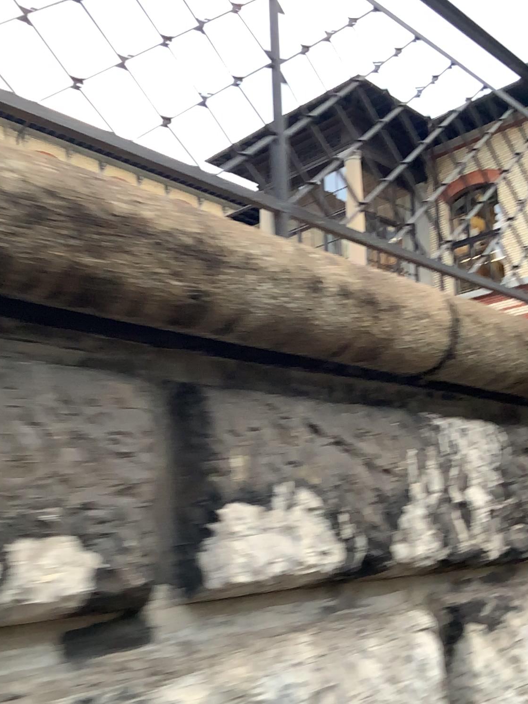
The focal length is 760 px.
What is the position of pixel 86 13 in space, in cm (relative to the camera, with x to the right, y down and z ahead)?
(-30, -58, 131)

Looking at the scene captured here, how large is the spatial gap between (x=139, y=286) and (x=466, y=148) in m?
1.56

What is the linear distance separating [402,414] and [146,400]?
2.22 feet

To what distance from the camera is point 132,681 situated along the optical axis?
1.03m

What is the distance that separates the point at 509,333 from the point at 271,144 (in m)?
0.69

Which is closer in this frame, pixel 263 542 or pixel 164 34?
pixel 263 542

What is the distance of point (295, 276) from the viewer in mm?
1229

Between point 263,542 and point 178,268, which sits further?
point 263,542

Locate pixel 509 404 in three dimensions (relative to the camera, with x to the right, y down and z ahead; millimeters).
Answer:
(678, 145, 2102)

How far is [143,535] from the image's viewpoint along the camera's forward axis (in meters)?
1.09

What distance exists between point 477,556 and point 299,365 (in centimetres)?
70

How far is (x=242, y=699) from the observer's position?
1.13m

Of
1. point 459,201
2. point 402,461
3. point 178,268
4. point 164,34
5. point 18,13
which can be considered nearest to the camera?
point 178,268

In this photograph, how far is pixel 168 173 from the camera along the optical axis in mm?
1360

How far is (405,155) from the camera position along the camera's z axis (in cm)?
203

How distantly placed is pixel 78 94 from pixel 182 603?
33.6 inches

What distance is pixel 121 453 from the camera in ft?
3.55

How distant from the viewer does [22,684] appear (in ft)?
3.08

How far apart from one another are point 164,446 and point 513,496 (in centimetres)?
110

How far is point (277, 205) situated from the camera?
158 centimetres

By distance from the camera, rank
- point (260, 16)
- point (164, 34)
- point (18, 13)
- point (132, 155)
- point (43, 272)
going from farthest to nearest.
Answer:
point (260, 16), point (164, 34), point (132, 155), point (18, 13), point (43, 272)

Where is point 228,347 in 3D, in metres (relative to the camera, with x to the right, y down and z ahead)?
(-0.06, -0.01, 1.38)
